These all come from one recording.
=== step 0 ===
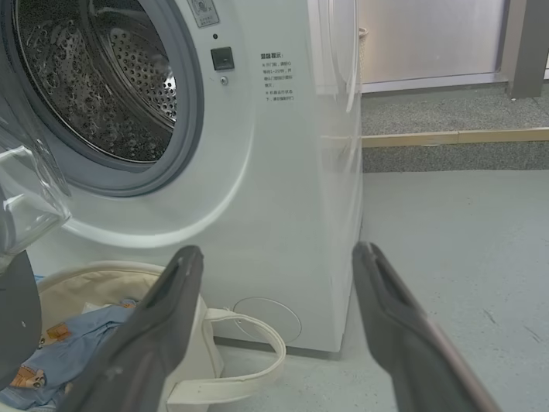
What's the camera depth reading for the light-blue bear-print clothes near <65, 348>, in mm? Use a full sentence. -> Measured from the camera, the light-blue bear-print clothes near <65, 348> are 451 mm away.
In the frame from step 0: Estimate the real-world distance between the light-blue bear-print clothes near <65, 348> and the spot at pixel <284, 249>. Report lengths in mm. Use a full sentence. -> The spot at pixel <284, 249> lies at a distance from the light-blue bear-print clothes near <65, 348> of about 288 mm.
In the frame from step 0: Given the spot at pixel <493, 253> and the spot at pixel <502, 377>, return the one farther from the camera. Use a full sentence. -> Of the spot at pixel <493, 253> and the spot at pixel <502, 377>, the more distant from the viewpoint is the spot at pixel <493, 253>.
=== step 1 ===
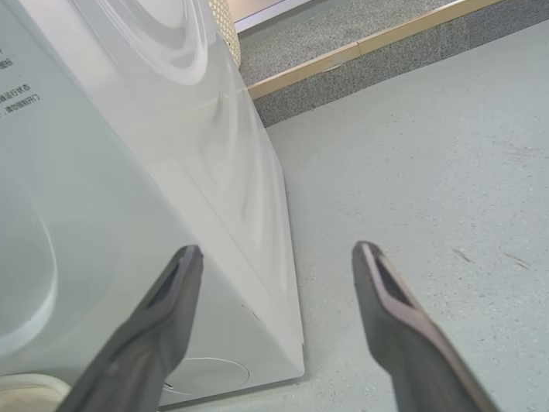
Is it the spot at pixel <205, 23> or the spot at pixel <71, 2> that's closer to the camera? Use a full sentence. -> Between the spot at pixel <205, 23> and the spot at pixel <71, 2>, the one closer to the camera is the spot at pixel <71, 2>.
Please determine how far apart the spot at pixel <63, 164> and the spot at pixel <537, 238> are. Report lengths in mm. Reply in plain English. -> Straight-line distance, the spot at pixel <63, 164> to the spot at pixel <537, 238>: 557 mm.
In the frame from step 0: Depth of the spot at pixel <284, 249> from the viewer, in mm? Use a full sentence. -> From where the picture was taken, the spot at pixel <284, 249> is about 488 mm away.
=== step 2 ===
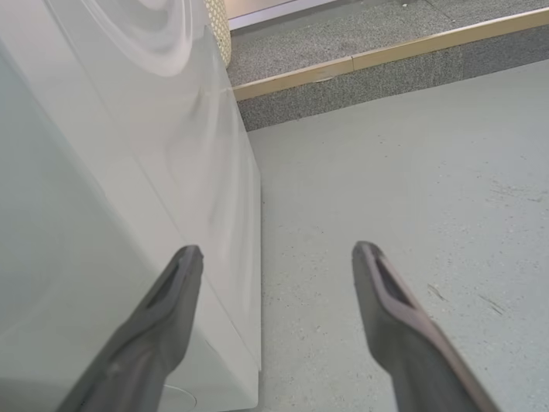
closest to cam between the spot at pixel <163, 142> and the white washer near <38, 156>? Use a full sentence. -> From the camera's viewpoint, the closer of the spot at pixel <163, 142> and the white washer near <38, 156> is the white washer near <38, 156>.
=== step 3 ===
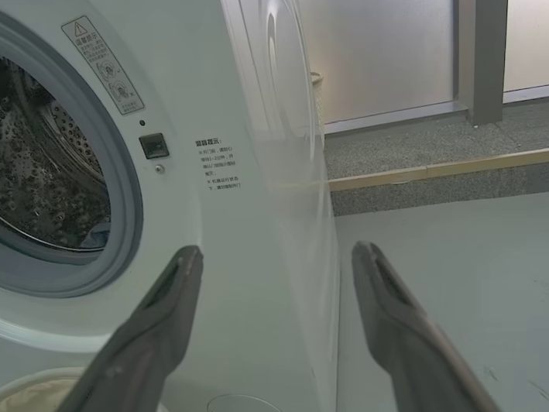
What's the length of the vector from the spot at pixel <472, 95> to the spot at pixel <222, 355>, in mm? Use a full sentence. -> Going straight from the spot at pixel <472, 95> to the spot at pixel <222, 355> covers 1024 mm.
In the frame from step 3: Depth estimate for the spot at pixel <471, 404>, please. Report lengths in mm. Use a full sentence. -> The depth of the spot at pixel <471, 404> is 61 mm.
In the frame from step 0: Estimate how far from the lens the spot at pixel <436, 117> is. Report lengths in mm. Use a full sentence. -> The spot at pixel <436, 117> lies at roughly 1068 mm from the camera.
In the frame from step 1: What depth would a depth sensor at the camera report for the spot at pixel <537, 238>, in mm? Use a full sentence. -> Relative to the camera, the spot at pixel <537, 238> sits at a depth of 502 mm.
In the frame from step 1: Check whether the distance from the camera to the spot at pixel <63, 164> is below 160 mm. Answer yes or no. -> No.
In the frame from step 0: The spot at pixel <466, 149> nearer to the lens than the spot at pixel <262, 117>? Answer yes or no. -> No.
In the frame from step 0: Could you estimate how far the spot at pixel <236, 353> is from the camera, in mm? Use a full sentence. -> The depth at the spot at pixel <236, 353> is 632 mm.
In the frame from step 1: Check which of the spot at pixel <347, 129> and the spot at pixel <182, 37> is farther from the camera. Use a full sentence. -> Of the spot at pixel <347, 129> and the spot at pixel <182, 37>, the one with the larger depth is the spot at pixel <347, 129>.
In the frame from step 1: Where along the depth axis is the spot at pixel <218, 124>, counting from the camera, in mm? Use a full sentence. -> The spot at pixel <218, 124> has a depth from the camera of 415 mm.
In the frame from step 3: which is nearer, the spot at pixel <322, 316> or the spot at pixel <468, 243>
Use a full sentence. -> The nearer to the camera, of the spot at pixel <322, 316> and the spot at pixel <468, 243>, is the spot at pixel <322, 316>.
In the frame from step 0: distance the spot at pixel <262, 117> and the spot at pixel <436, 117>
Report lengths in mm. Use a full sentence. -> The distance of the spot at pixel <262, 117> from the spot at pixel <436, 117> is about 837 mm.
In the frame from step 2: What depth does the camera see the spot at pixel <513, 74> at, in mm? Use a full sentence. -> In camera coordinates, the spot at pixel <513, 74> has a depth of 829 mm.
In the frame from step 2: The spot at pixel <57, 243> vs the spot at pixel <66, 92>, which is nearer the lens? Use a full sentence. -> Looking at the spot at pixel <57, 243> and the spot at pixel <66, 92>, the camera sits closer to the spot at pixel <66, 92>.
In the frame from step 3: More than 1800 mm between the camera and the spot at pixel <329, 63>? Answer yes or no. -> No.
